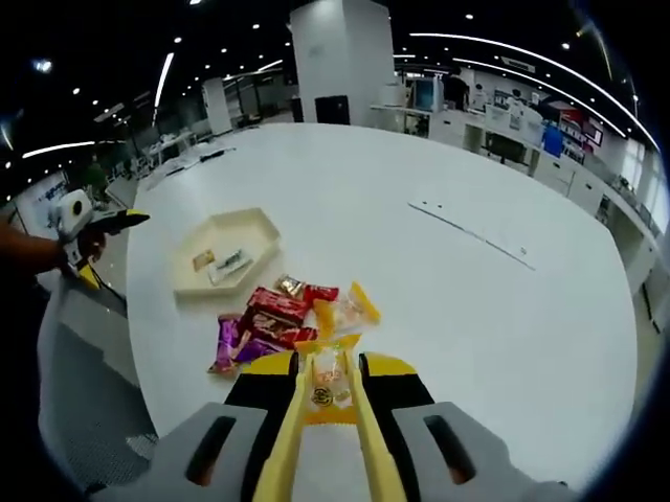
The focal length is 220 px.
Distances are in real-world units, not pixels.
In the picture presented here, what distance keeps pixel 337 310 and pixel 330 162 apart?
53.6 cm

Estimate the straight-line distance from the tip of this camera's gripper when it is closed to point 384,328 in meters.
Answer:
0.129

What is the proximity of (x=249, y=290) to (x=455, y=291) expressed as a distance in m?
0.291

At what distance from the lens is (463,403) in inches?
6.31

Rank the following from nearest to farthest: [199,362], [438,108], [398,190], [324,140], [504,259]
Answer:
[199,362] < [504,259] < [398,190] < [324,140] < [438,108]

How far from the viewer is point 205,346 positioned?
0.237 m

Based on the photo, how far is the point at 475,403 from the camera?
0.156 m

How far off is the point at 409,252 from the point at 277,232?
21.1cm

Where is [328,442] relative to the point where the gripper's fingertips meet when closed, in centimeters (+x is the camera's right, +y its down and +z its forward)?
(-1.4, 12.1, 2.6)

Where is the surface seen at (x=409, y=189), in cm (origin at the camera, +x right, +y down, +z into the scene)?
(18.6, -15.7, 48.1)

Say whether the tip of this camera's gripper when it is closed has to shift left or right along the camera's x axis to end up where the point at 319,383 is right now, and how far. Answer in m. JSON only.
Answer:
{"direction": "left", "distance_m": 0.018}

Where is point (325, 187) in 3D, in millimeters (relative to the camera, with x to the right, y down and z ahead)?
(-14, -166, 517)

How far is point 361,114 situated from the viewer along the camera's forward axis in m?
2.423

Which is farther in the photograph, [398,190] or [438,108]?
[438,108]

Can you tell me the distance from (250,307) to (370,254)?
190 millimetres

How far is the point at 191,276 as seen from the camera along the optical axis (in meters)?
0.330

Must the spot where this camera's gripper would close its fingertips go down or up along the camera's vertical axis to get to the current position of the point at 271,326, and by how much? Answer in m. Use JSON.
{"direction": "down", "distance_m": 0.027}

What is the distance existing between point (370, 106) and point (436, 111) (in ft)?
3.414

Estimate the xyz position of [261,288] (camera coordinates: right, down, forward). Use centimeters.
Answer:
(-9.7, 4.4, 29.7)

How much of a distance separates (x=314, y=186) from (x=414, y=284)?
0.355 m

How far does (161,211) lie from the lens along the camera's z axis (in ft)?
1.864

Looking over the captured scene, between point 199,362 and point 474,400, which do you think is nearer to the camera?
point 474,400

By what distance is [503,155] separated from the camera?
2082 mm

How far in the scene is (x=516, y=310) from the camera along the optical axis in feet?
0.735

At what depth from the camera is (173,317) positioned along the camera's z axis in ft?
0.891

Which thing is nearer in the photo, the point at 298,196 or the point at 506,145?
the point at 298,196

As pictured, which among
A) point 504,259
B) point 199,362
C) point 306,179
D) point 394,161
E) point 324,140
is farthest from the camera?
point 324,140
